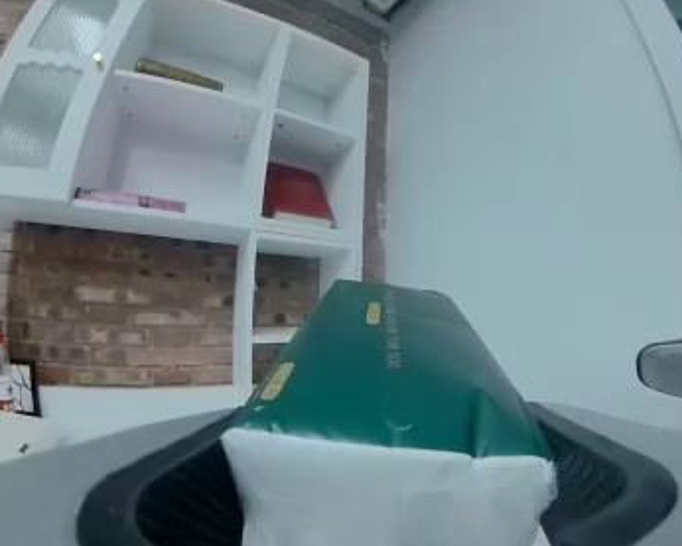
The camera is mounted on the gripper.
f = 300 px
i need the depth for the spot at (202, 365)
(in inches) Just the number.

35.5

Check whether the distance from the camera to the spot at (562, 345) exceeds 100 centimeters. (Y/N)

N

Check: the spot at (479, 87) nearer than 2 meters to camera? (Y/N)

Y

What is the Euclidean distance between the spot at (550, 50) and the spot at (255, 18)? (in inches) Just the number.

34.6

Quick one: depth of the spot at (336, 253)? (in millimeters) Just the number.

885

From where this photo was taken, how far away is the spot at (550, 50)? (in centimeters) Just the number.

61.1

